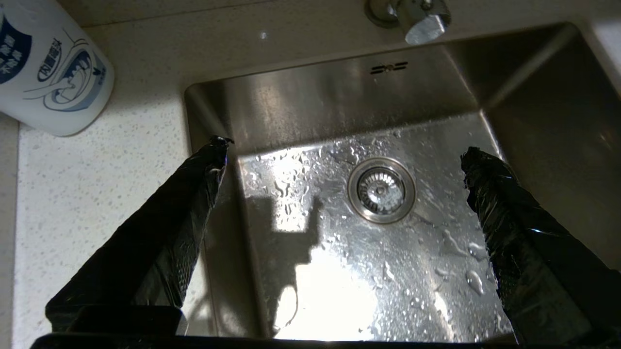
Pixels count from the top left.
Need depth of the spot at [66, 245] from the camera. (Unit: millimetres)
320 mm.
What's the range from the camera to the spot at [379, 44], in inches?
15.3 in.
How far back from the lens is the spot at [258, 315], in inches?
17.1 in.
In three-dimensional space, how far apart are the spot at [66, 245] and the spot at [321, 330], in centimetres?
32.3 cm.
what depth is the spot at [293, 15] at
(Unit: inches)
15.4 in.
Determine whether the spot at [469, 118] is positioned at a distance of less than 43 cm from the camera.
No.
